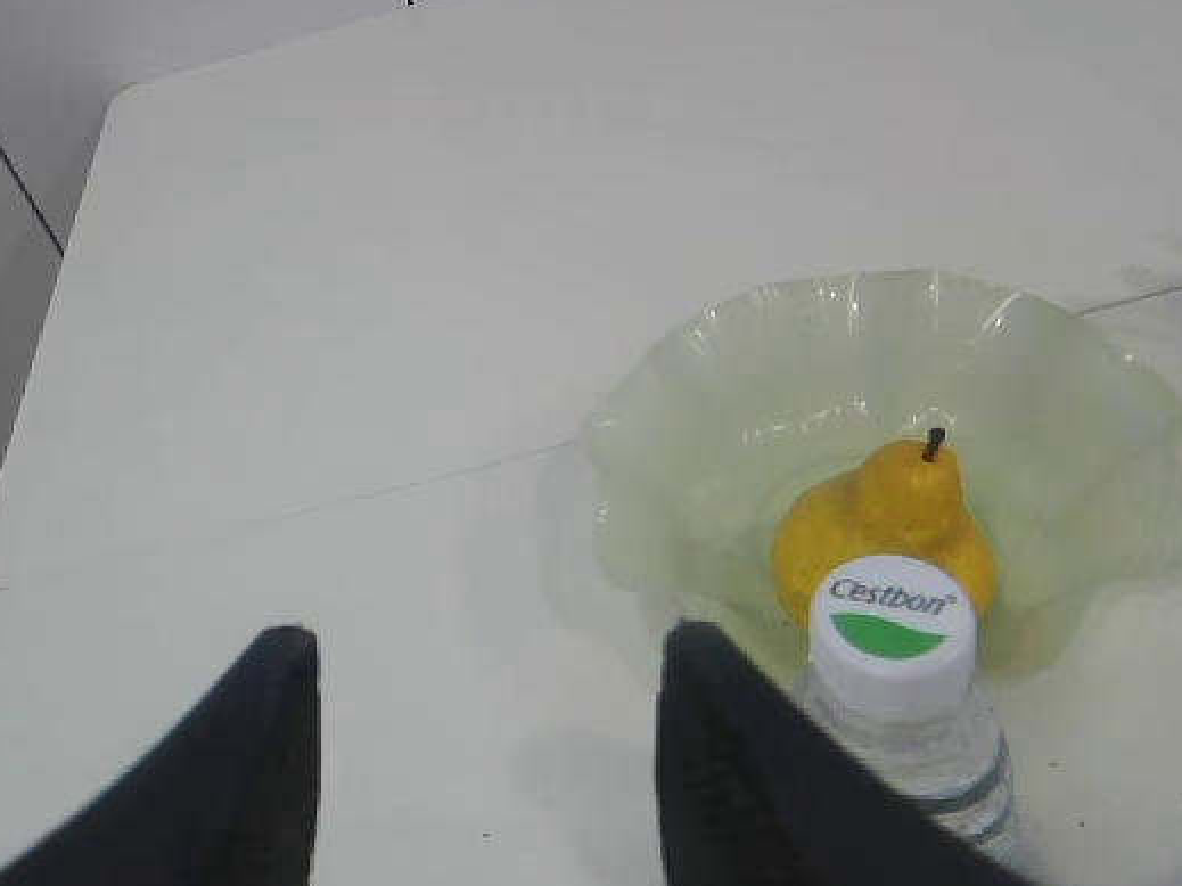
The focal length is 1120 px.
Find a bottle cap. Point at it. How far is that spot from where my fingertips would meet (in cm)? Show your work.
Where the fingertips would meet: at (487, 705), depth ≈ 12.0 cm
Bottle cap: at (891, 622), depth ≈ 22.7 cm
Ahead = object depth - fingertip depth = 22.7 - 12.0 = 10.7 cm
Right of the fingertips ≈ 8.3 cm
Down from the fingertips ≈ 1.1 cm
Distance = sqrt(ahead^2 + right^2 + down^2) = sqrt(10.7^2 + 8.3^2 + 1.1^2) = 13.6 cm
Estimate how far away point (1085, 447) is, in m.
0.431
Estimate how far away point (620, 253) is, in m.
0.650
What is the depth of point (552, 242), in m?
0.677
